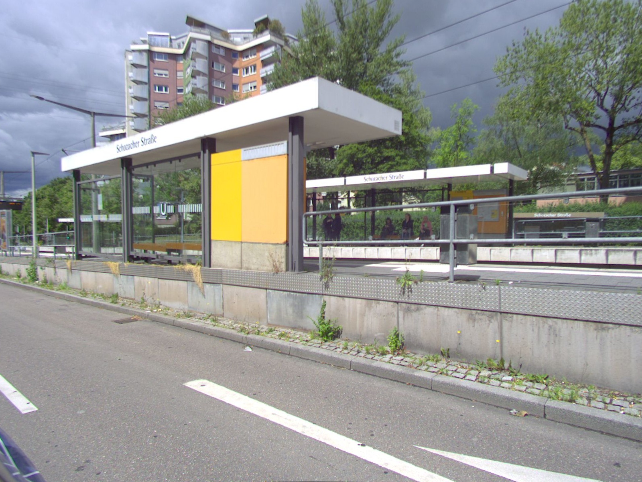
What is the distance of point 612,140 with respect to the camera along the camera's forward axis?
24.8 m

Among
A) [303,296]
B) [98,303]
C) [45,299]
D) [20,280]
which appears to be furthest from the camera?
[20,280]

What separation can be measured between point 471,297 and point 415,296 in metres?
0.65

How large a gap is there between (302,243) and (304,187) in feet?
2.68

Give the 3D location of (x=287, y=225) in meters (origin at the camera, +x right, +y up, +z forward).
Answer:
(-0.52, 0.23, 6.17)

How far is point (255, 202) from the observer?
6.61 metres

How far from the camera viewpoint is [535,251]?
38.7 ft

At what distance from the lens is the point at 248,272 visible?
21.9 feet

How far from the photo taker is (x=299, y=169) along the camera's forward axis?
5.94m

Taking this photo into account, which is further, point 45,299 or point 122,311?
point 45,299

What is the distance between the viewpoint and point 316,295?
18.6ft

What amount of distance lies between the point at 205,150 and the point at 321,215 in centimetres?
431

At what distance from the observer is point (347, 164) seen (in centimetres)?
3611

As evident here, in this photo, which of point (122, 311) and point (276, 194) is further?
point (122, 311)

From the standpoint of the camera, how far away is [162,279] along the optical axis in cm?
861

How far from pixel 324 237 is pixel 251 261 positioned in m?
1.55

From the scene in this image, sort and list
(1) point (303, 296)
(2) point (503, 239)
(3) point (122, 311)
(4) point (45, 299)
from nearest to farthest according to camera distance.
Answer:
(2) point (503, 239) < (1) point (303, 296) < (3) point (122, 311) < (4) point (45, 299)

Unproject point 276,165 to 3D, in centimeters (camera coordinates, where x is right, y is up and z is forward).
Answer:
(-70, 114, 626)

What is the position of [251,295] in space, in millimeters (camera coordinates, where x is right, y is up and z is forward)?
(-1158, -874, 6678)

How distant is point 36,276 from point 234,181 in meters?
12.3

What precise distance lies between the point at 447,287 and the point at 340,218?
14754 mm

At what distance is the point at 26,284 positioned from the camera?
47.8 feet

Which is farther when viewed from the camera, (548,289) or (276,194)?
(276,194)
